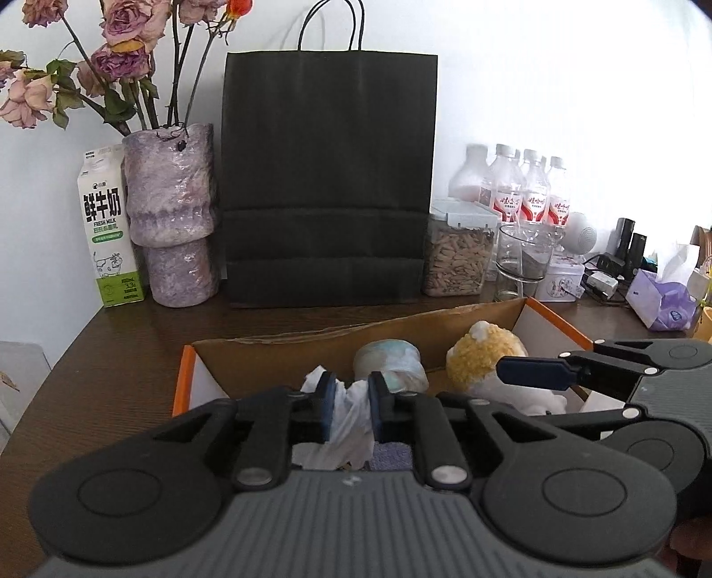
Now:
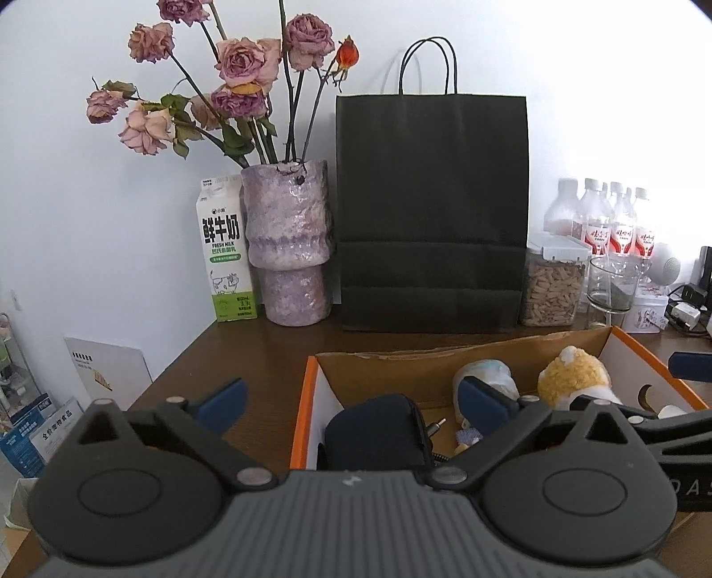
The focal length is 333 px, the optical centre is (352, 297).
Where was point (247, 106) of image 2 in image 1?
[127, 65]
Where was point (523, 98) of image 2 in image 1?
[434, 57]
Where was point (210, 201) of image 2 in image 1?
[91, 175]
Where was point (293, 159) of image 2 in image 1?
[175, 123]
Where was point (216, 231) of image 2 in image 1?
[97, 208]
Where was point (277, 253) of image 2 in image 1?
[157, 228]
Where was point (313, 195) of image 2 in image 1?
[195, 162]
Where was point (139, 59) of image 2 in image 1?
[31, 24]
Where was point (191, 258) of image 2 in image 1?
[78, 239]
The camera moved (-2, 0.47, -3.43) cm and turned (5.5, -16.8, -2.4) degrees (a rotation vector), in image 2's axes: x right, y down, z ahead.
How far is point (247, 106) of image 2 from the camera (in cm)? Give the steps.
Match in image 1: (127, 65)
Lens distortion: too large to triangulate
Estimated depth ≈ 31.5 cm
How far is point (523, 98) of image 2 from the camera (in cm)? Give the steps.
Match in image 1: (434, 57)
Lens distortion: too large to triangulate
Estimated depth ≈ 31.8 cm
